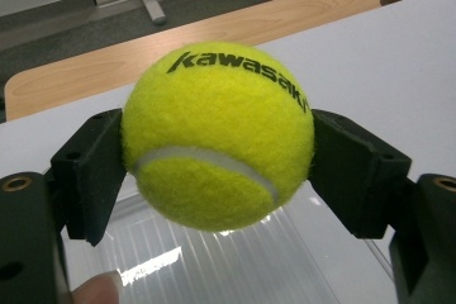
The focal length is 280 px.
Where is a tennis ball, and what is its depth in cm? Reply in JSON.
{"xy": [217, 124], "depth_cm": 8.2}
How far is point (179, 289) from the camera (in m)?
0.196
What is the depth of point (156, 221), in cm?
22.2
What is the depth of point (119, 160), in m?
0.103
